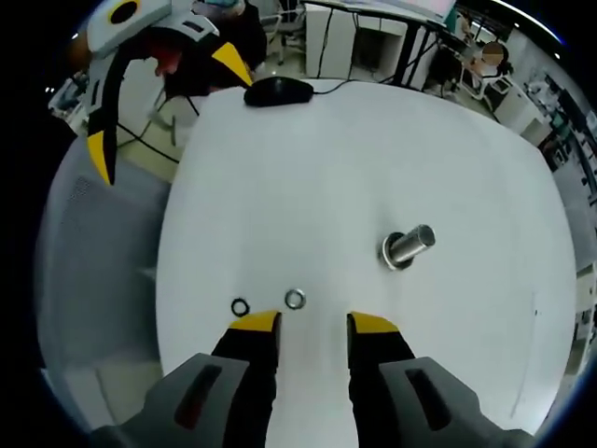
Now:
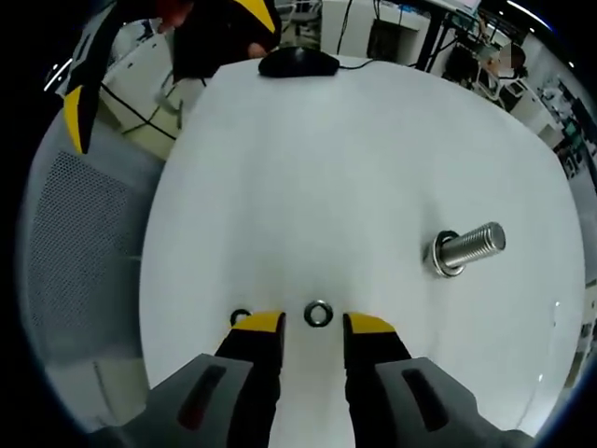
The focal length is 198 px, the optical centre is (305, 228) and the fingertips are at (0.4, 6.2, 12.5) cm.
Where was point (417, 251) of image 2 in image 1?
[373, 250]
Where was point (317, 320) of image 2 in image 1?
[293, 303]
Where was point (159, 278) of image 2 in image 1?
[173, 284]
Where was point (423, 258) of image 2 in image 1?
[378, 255]
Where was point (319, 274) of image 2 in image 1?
[296, 271]
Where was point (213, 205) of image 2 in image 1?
[213, 222]
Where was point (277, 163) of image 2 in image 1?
[261, 186]
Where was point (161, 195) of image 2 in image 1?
[170, 214]
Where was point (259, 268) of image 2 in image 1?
[251, 270]
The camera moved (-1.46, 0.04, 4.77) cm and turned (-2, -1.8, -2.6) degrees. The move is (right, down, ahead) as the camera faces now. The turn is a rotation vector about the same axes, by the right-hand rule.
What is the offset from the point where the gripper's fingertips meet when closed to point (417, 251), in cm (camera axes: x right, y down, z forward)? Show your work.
In image 1: (373, 250)
Lens distortion: too large to triangulate
Depth by eye: about 13.4 cm
Right of the camera: about 8.5 cm
Down from the camera: about 1.8 cm
Offset = (right, down, depth) - fingertips = (8.5, 1.8, 13.4) - (0.4, 6.2, 12.5) = (8.1, -4.4, 0.9) cm
Between the fingers? no
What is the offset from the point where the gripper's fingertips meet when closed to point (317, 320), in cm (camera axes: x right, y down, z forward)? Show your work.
In image 1: (293, 303)
Lens distortion: too large to triangulate
Depth by eye: about 12.1 cm
Right of the camera: about 0.7 cm
Down from the camera: about 6.1 cm
Offset = (right, down, depth) - fingertips = (0.7, 6.1, 12.1) - (0.4, 6.2, 12.5) = (0.3, -0.1, -0.4) cm
Between the fingers? yes
